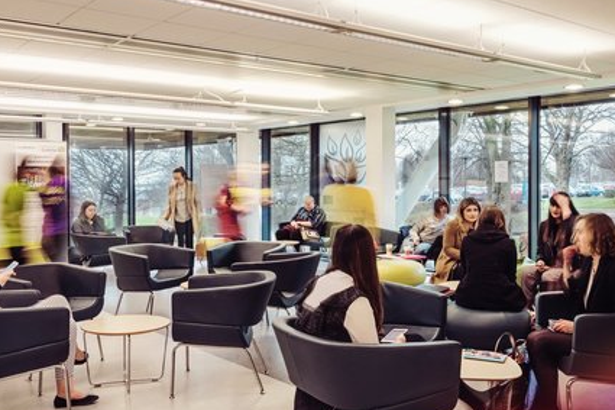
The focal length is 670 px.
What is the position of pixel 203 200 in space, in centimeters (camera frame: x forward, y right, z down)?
(1577, -243, -9)

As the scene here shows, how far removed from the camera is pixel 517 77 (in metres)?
8.97

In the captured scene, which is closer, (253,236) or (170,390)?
(170,390)

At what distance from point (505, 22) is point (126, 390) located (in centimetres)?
449

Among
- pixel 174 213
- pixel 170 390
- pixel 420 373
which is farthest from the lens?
pixel 174 213

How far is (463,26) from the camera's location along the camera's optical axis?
627 centimetres

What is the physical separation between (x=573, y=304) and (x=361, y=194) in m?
7.68

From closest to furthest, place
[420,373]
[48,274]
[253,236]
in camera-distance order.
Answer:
[420,373] → [48,274] → [253,236]

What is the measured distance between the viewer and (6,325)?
406 cm

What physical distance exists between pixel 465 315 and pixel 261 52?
3.85 meters

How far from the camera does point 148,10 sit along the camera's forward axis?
553cm

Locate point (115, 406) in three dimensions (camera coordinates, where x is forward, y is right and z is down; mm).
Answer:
(4615, -1336, 1397)

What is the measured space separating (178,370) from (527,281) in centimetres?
357

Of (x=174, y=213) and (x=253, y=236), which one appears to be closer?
(x=174, y=213)

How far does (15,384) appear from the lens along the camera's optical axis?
5.14 m

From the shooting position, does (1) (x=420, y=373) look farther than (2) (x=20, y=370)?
No

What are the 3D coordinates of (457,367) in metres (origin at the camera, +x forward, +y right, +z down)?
(3.27, 0.74, 0.80)

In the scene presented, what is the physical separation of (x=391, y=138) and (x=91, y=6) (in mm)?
7362

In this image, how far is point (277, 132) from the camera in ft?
49.7

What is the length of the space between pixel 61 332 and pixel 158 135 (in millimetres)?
10951

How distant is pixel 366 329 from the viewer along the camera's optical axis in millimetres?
3235

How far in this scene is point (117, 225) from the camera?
14.4 metres

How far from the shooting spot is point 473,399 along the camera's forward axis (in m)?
4.04
